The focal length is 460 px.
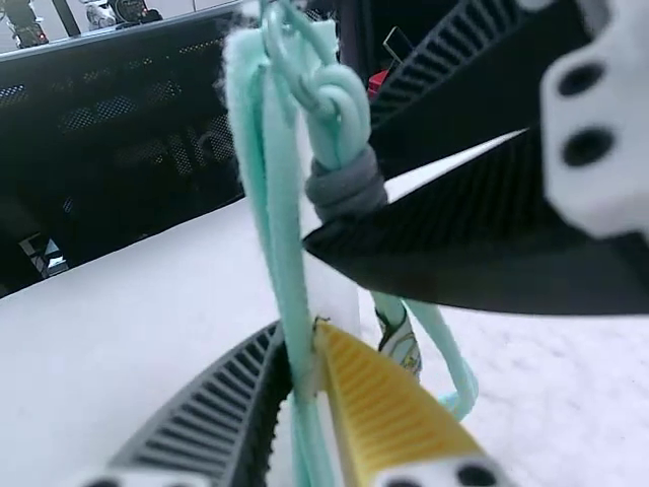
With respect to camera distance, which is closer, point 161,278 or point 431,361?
point 431,361

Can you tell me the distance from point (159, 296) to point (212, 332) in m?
0.077

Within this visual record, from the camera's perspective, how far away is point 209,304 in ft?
1.211

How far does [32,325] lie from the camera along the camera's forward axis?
39.2 cm

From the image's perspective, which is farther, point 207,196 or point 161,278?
point 207,196

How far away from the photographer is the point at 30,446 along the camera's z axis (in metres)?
0.290

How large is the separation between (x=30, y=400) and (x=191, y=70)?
1.170 ft

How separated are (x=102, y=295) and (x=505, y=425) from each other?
33.8 centimetres

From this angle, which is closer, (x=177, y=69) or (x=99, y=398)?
(x=99, y=398)

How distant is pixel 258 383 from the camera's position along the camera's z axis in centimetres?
10.4

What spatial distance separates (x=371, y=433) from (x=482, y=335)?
222 mm

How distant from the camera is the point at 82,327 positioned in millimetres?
377

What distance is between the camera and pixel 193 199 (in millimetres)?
611

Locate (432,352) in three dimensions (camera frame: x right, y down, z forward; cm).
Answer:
(6.9, 7.0, 29.3)

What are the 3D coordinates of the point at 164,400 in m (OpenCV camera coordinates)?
(-0.104, 0.103, 0.300)

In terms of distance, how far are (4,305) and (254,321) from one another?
9.97 inches

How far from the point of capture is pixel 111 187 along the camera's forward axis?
1.842 feet

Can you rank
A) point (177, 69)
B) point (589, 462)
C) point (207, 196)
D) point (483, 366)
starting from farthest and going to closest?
point (207, 196)
point (177, 69)
point (483, 366)
point (589, 462)

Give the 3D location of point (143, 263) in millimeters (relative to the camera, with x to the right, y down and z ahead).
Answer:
(-172, 19, 437)

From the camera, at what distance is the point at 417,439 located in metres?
0.092

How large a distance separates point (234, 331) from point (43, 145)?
32.7cm

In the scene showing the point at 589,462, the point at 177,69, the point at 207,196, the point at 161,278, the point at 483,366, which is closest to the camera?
the point at 589,462

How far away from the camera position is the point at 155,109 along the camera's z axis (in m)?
0.517
